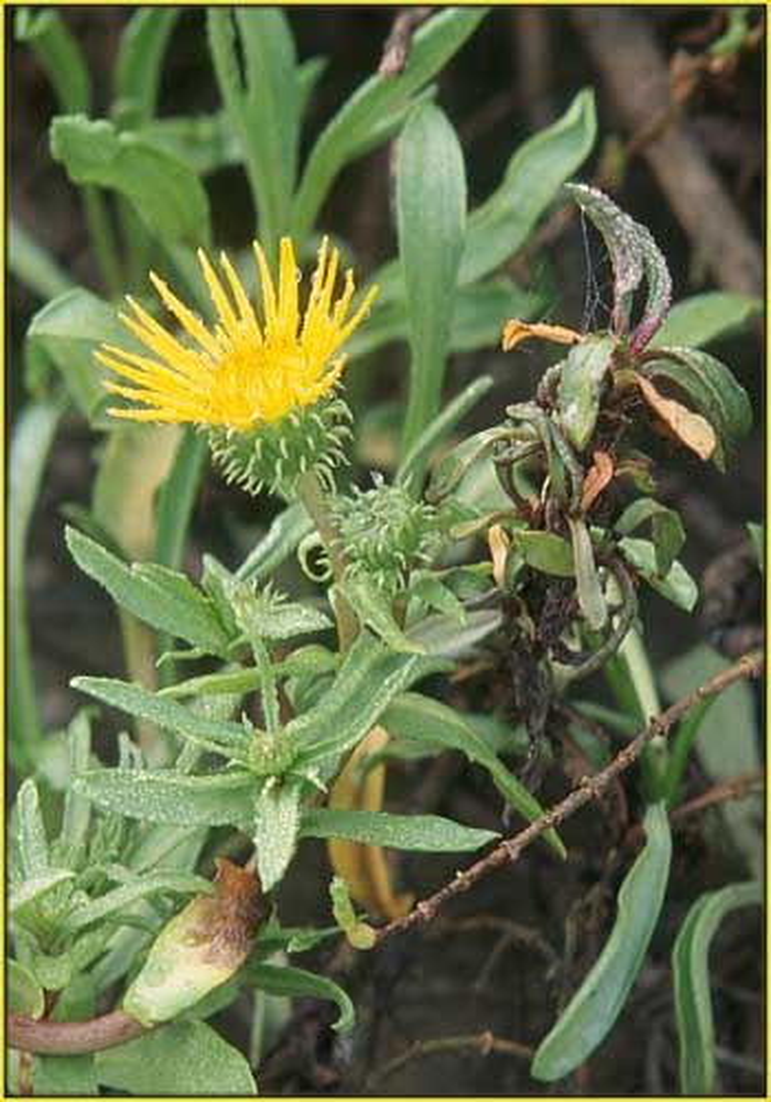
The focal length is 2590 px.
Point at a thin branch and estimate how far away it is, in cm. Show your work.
Pixel: (576, 796)
Endpoints: (377, 937), (761, 655)
Apparent span = sqrt((761 - 377)^2 + (937 - 655)^2) = 476 px
Physical span: about 6.0 cm
Distance from the camera = focal length * physical span / apparent span = 2590 * 6.0 / 476 = 32.6 cm
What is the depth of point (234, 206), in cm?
51.4
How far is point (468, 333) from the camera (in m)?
0.431
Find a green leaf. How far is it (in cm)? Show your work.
Pixel: (20, 516)
Endpoints: (16, 768), (29, 406)
Apparent span = sqrt((29 - 16)^2 + (768 - 406)^2) = 362 px
Physical span: about 6.2 cm
Distance from the camera = focal length * physical span / apparent span = 2590 * 6.2 / 362 = 44.4 cm
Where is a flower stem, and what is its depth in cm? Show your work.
Pixel: (333, 549)
Endpoints: (311, 470), (349, 646)
Apparent span = sqrt((349 - 311)^2 + (646 - 470)^2) = 180 px
Physical span: about 2.2 cm
Distance from the camera = focal length * physical span / apparent span = 2590 * 2.2 / 180 = 31.7 cm
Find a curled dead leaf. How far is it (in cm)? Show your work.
Pixel: (681, 422)
Endpoints: (637, 380), (712, 450)
Apparent span = sqrt((712 - 637)^2 + (450 - 380)^2) = 103 px
Physical span: about 1.2 cm
Distance from the camera = focal length * physical span / apparent span = 2590 * 1.2 / 103 = 30.2 cm
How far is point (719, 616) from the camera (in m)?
0.402
